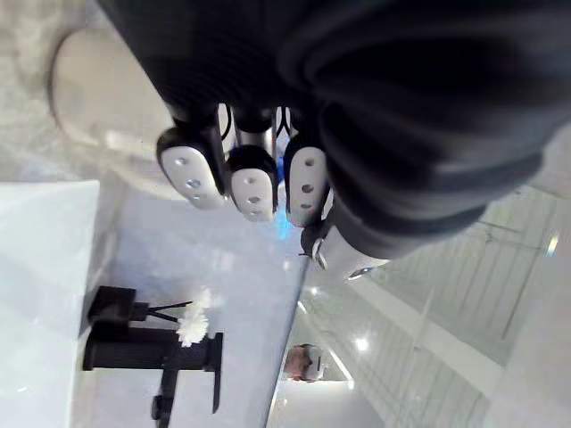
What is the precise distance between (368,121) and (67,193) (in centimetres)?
32.7

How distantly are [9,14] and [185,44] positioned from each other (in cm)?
24.8

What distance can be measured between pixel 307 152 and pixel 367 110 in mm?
28

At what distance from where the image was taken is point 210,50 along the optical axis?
6.7 cm

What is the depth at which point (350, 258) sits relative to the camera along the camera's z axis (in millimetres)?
98

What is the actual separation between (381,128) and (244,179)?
0.197 feet

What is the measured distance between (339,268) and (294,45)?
75 mm

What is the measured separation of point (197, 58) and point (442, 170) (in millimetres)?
66

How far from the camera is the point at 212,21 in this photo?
6.1 centimetres

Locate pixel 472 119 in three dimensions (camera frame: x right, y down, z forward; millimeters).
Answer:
(36, -21, 55)

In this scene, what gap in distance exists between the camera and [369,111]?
6.1 cm

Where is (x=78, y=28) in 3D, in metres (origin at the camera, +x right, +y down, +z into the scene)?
(-0.195, -0.177, 0.244)

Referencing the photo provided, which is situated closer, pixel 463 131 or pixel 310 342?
pixel 463 131

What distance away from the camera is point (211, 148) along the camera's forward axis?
0.094 meters

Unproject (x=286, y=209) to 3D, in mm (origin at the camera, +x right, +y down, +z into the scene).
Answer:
(-3, -6, 114)

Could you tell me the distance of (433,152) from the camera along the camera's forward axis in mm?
61

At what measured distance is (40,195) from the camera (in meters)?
0.253

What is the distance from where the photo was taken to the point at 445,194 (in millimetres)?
67

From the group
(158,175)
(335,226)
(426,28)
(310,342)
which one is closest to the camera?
(426,28)

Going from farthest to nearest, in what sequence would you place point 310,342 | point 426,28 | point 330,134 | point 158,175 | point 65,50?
point 310,342 > point 158,175 > point 65,50 > point 330,134 > point 426,28

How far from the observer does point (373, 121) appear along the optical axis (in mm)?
63

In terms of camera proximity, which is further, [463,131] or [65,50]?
[65,50]
